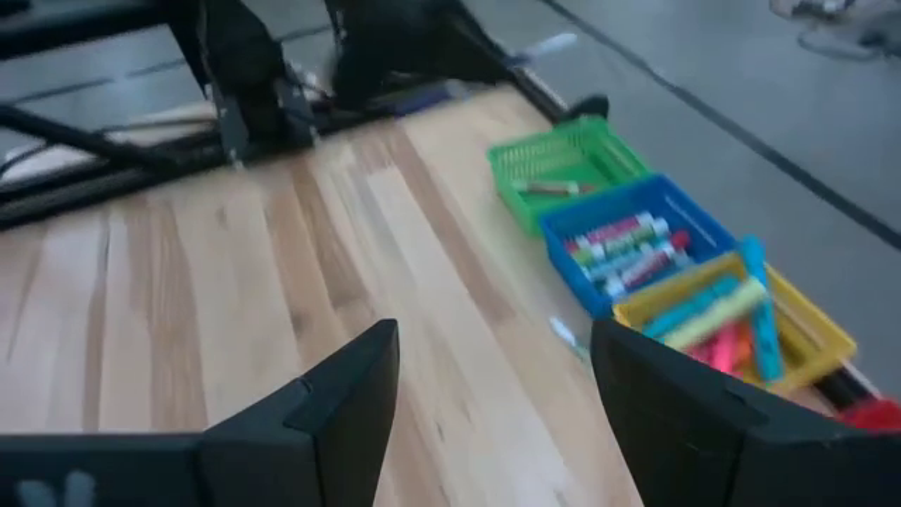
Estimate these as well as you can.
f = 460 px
**Question:** how should the end effector move to reach the yellow bin at (818, 345), relative to itself
A) left by 0.290 m; down by 0.144 m; forward by 0.228 m
B) left by 0.290 m; up by 0.144 m; forward by 0.228 m
C) right by 0.290 m; up by 0.144 m; forward by 0.228 m
D) right by 0.290 m; down by 0.144 m; forward by 0.228 m
**Answer:** D

**Question:** Looking at the image, how far left or right of the fingertips is the blue basket at (652, 196)?
A) right by 0.204 m
B) left by 0.204 m
**Answer:** A

**Question:** How far does the hand have to reach forward to get level with the blue basket at (652, 196)?
A) 0.388 m
B) 1.358 m
C) 0.726 m
D) 2.540 m
**Answer:** A

